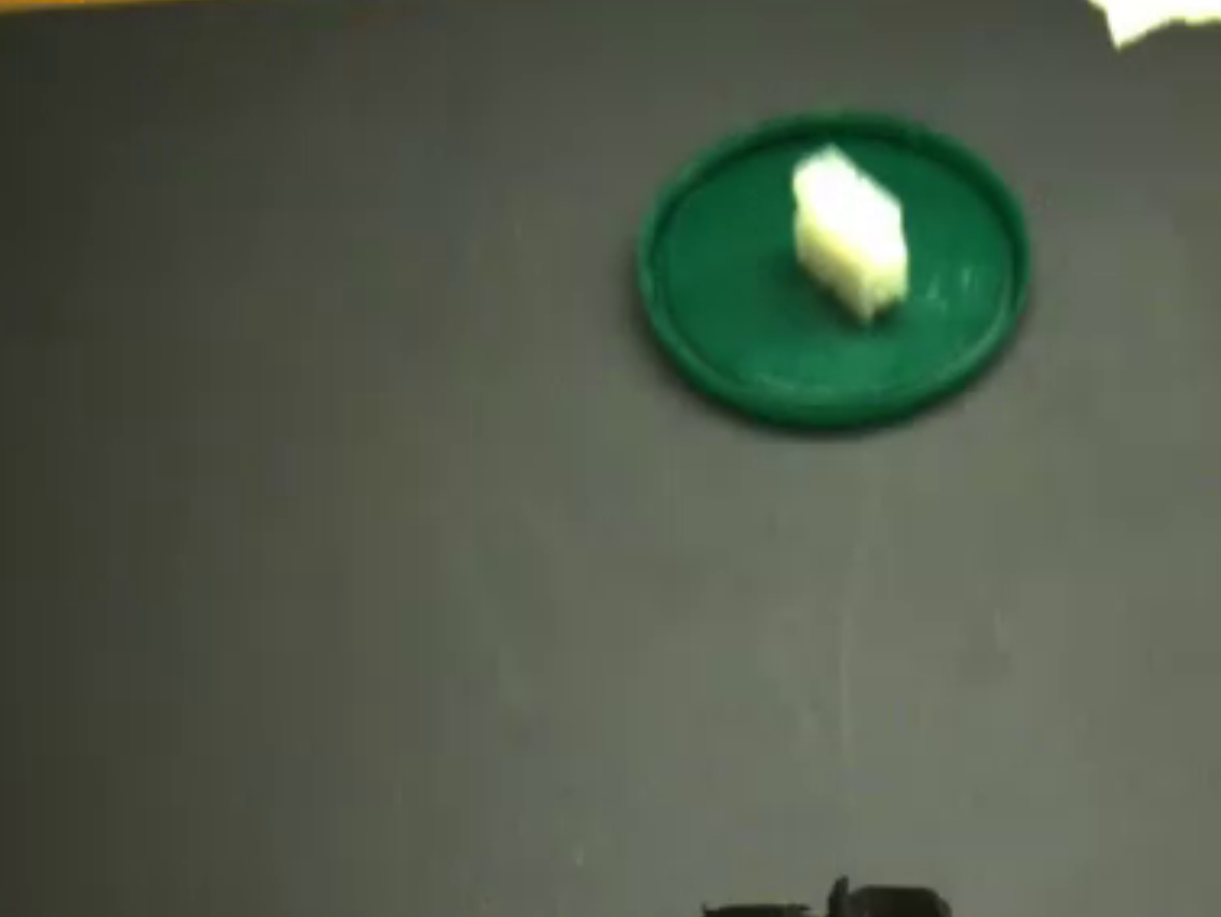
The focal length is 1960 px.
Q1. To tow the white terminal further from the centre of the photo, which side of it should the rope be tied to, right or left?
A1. Right.

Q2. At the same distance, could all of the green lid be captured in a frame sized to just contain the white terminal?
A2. No.

